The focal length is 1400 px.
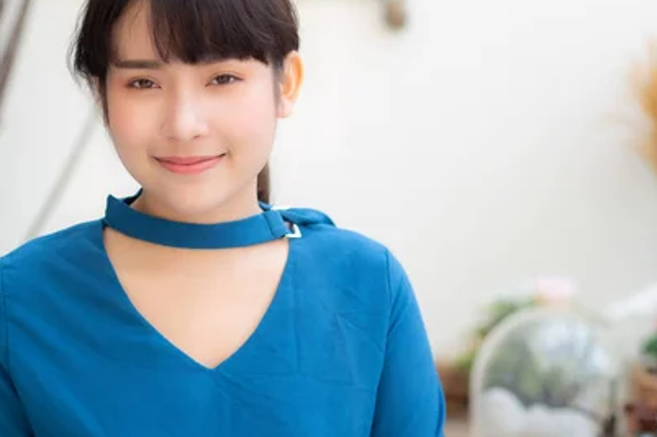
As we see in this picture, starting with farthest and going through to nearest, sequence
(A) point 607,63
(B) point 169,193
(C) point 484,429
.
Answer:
1. (A) point 607,63
2. (C) point 484,429
3. (B) point 169,193

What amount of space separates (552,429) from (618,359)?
0.18 metres

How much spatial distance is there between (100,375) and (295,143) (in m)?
2.08

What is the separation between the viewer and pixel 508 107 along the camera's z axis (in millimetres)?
3046

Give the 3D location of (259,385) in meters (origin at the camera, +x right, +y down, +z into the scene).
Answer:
(-0.05, 0.12, 1.03)

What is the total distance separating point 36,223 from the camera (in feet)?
9.99

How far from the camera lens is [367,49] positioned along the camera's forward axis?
10.00 ft

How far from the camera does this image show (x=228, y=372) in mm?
1034

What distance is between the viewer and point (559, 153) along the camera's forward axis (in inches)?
120

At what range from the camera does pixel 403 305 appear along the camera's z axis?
1.12 m

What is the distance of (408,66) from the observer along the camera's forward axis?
3056 millimetres

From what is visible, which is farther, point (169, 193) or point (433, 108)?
point (433, 108)

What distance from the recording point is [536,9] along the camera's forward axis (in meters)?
3.02

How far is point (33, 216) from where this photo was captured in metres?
3.09

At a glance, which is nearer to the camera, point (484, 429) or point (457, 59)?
point (484, 429)

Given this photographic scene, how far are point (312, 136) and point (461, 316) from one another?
0.52m

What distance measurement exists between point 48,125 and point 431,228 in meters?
0.88

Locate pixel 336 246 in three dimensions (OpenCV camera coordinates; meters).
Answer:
(0.01, 0.02, 1.13)

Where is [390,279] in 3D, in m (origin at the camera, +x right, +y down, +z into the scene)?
(0.05, 0.05, 1.12)

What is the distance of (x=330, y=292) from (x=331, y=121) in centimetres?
200

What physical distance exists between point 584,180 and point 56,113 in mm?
1166

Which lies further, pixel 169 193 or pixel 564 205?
pixel 564 205

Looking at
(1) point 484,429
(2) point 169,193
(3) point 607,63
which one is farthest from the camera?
(3) point 607,63
